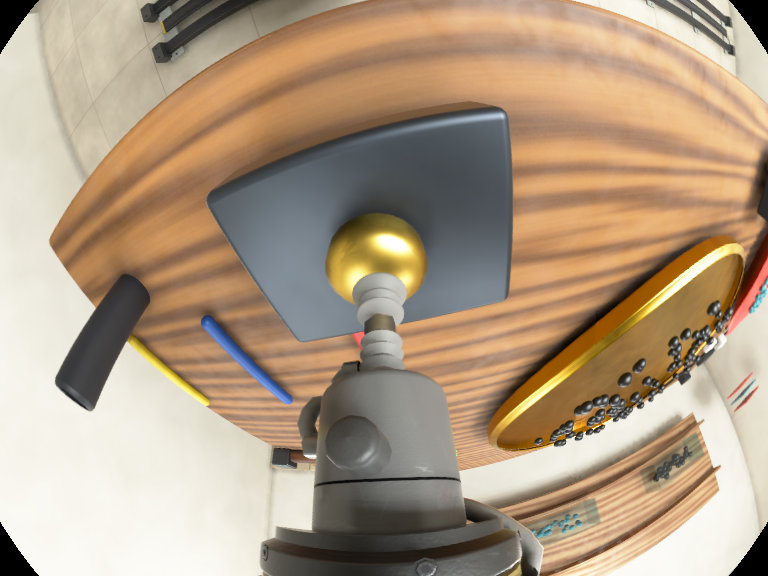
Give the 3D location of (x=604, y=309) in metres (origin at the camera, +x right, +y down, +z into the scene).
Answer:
(0.303, 0.030, 0.285)

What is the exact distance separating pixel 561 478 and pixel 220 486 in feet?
6.925

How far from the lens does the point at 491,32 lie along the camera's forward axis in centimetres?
10.5

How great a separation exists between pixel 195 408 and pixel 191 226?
1.568 m

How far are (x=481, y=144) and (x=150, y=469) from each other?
161.9cm

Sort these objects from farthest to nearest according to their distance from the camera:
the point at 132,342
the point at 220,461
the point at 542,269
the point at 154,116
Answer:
1. the point at 220,461
2. the point at 132,342
3. the point at 542,269
4. the point at 154,116

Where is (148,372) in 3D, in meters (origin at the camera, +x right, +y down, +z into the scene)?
(-1.188, 0.426, 0.955)

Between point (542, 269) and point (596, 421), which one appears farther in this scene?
point (596, 421)

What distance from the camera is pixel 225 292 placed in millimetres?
236

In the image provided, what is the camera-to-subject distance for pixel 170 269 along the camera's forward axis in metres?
0.212

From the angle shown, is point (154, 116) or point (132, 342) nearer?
point (154, 116)

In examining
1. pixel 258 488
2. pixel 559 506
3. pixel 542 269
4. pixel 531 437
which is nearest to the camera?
pixel 542 269

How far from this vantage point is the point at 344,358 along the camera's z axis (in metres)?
0.312

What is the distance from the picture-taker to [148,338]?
0.937 ft

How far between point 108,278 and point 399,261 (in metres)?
0.359

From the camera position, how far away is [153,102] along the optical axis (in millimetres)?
558

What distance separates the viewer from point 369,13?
9.9 cm

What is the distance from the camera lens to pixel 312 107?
0.139 m

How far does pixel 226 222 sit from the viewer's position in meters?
0.117

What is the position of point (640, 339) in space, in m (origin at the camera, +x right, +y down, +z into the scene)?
(0.466, 0.094, 0.329)

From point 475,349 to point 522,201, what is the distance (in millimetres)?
192

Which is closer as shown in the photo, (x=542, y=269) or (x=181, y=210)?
(x=181, y=210)

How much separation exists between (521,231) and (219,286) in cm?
28.1
